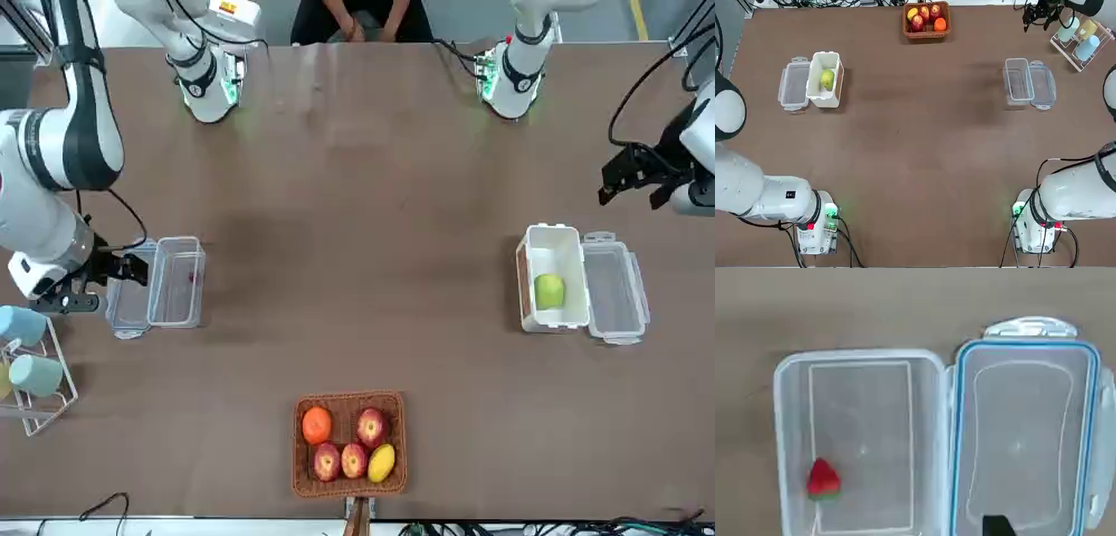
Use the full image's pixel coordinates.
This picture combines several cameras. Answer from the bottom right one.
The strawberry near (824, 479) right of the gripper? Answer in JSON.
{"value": false}
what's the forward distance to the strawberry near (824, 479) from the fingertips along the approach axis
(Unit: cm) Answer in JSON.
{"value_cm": 25}
